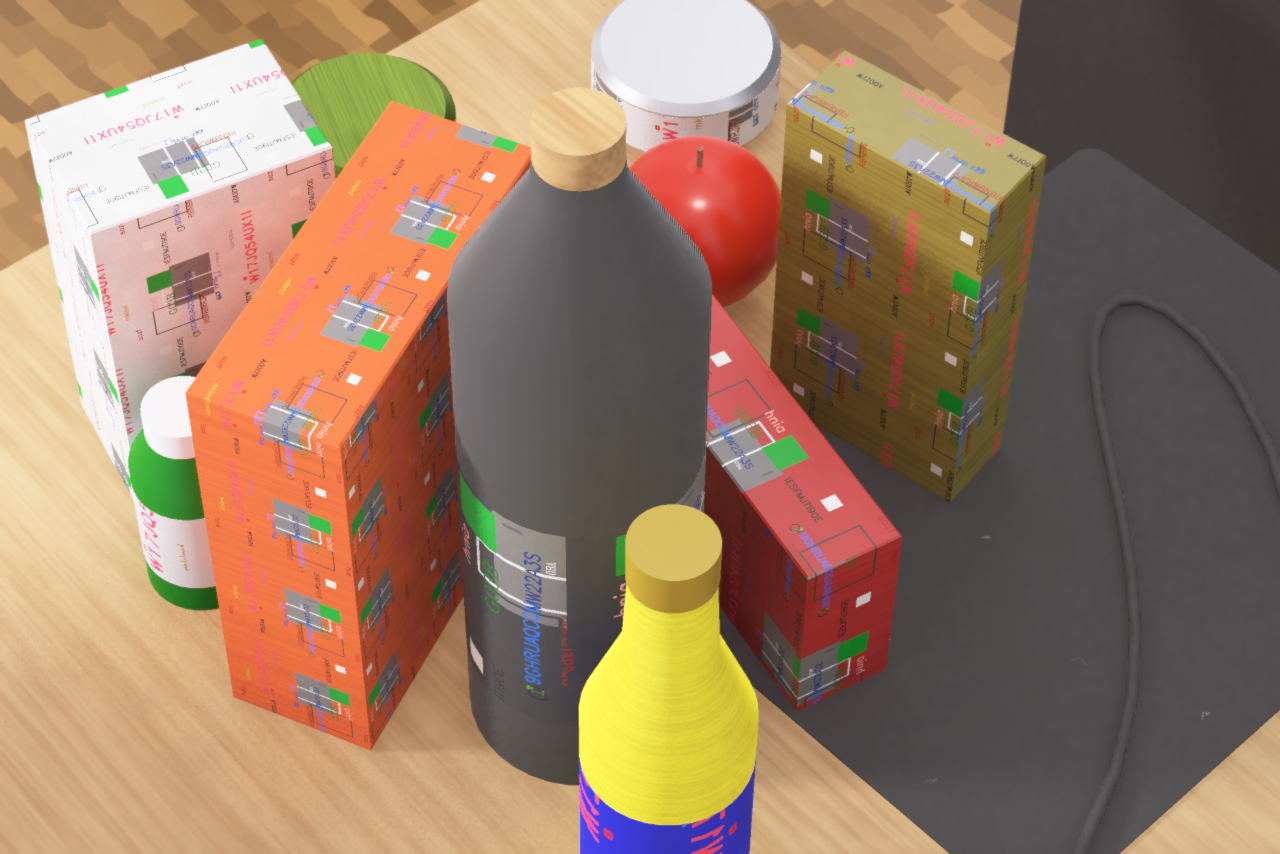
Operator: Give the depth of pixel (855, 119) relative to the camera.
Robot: 1174 mm.
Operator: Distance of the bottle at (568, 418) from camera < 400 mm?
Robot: No.
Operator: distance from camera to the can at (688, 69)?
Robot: 1388 mm.
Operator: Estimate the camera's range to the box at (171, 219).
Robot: 1156 mm.
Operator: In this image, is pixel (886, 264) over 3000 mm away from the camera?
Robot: No.
